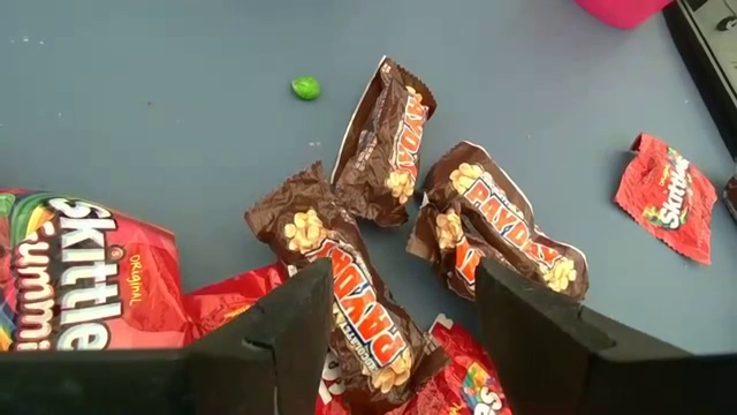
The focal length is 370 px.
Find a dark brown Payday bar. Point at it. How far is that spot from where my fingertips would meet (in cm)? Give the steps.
Where the fingertips would meet: at (407, 273), depth: about 10.9 cm
Dark brown Payday bar: at (374, 173), depth: about 16.3 cm
Ahead = object depth - fingertip depth = 16.3 - 10.9 = 5.4 cm
Right of the fingertips: about -0.9 cm
Down from the fingertips: about -3.5 cm
Total distance = sqrt(ahead^2 + right^2 + down^2) = sqrt(5.4^2 + (-0.9)^2 + (-3.5)^2) = 6.5 cm
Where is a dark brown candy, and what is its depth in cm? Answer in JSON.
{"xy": [475, 225], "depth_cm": 17.5}
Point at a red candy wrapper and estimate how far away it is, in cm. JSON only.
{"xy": [666, 194], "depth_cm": 25.0}
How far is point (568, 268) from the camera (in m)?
0.176
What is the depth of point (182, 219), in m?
0.149
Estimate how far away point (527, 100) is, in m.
0.260
